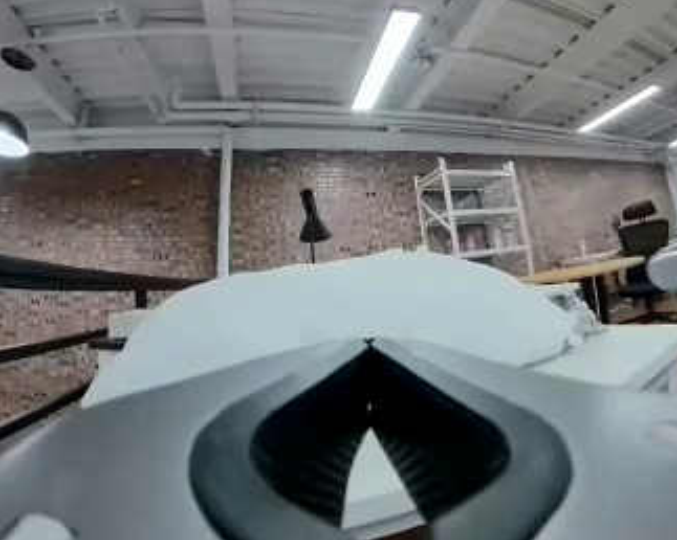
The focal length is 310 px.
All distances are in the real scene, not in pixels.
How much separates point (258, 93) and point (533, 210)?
3834mm

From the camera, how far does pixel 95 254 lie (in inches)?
113.02

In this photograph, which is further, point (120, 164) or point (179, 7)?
point (120, 164)

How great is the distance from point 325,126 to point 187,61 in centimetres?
163.2

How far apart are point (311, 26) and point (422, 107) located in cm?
186.5

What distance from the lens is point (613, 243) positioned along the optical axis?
161.56 inches

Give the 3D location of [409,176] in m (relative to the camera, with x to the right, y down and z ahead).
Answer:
(0.836, -1.072, 3.529)

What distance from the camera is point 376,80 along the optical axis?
6.820 feet

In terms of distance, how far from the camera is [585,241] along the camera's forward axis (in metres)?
3.987

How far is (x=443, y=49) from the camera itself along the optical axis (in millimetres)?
1995

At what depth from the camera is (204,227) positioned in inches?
121.73

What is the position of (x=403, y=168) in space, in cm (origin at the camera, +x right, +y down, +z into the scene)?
(76.4, -117.4, 352.4)

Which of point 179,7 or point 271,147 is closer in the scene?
point 179,7

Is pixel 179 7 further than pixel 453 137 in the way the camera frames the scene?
No

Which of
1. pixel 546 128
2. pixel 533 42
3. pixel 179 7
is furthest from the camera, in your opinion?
pixel 546 128

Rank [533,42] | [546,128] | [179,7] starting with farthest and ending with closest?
[546,128], [533,42], [179,7]

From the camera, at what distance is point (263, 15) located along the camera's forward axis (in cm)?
196.1

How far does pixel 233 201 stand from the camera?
3.156 metres

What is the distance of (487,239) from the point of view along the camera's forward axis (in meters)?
3.646

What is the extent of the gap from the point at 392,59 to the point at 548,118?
3.528 metres

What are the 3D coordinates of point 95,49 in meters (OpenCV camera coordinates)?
(-2.306, -1.850, 2.056)

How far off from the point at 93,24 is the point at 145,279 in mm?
2275

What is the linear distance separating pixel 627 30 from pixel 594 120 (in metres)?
1.459
